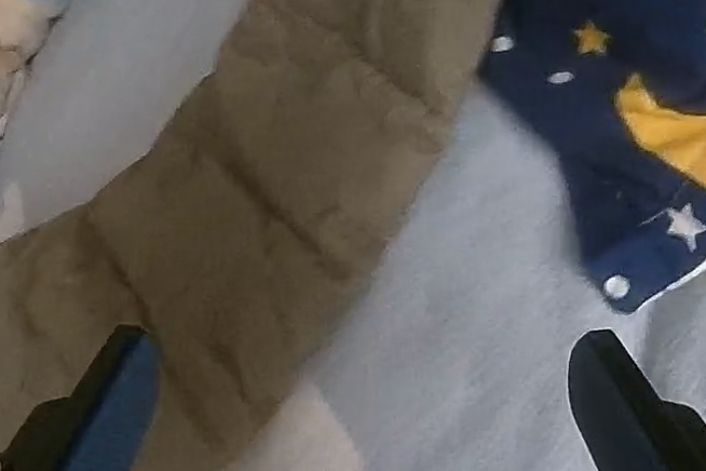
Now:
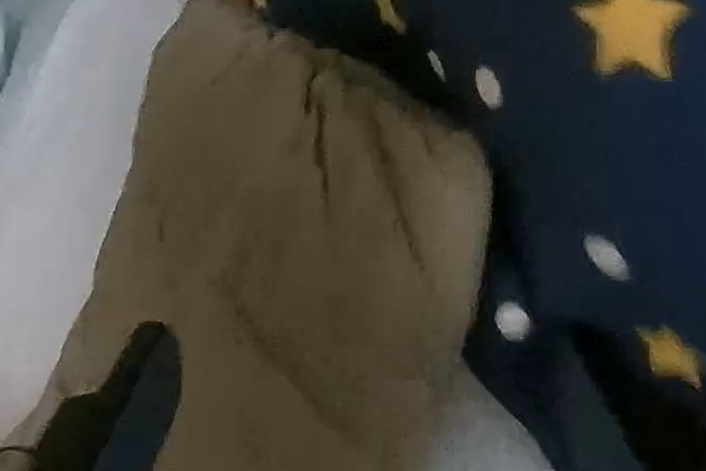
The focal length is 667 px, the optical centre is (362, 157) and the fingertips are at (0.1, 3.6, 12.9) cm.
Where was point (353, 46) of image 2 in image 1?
out of view
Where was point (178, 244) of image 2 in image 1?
[307, 15]
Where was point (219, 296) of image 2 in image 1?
[341, 35]
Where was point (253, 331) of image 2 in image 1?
[361, 51]
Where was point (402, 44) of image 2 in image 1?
out of view
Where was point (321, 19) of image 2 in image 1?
out of view
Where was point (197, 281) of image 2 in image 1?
[319, 33]
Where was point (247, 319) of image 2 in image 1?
[359, 46]
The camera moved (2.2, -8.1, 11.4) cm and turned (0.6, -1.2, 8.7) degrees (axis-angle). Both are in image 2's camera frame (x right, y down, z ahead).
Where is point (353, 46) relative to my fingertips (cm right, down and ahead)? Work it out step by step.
Same point in image 1: out of view, so can't triangulate
Estimated depth ≈ 16.5 cm
Right of the camera = (x − centre x) × depth ÷ focal length = (353 − 362) × 16.5 ÷ 667 = -0.2 cm
Down from the camera = (y − centre y) × depth ÷ focal length = (46 − 157) × 16.5 ÷ 667 = -2.7 cm
From the fingertips = (right, down, depth) − fingertips = (-0.2, -2.7, 16.5) − (0.1, 3.6, 12.9) = (-0.3, -6.3, 3.6) cm
Between the fingers? no
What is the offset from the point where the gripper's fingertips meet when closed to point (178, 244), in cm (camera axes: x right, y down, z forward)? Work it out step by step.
Same point in image 1: (307, 15)
Lens distortion: small
Without the rotation = (307, 15) rotated by (-0.6, 1.2, -8.7) degrees = (301, 31)
Parallax in y = 31 − 244 = -213 px
Pixels from centre = 31 − 157 = -126 px
Depth = (focal length × move down − pixels from centre × move ahead) ÷ parallax = (667 × (-8.1) − (-126) × 11.4) ÷ (-213) = (-5402.7 − (-1436.4)) ÷ (-213) = -3966.3 ÷ (-213) = 18.6 cm
Right of the camera ≈ -5.3 cm
Down from the camera ≈ 2.5 cm
From the fingertips = (right, down, depth) − fingertips = (-5.3, 2.5, 18.6) − (0.1, 3.6, 12.9) = (-5.4, -1.1, 5.7) cm
Between the fingers? no
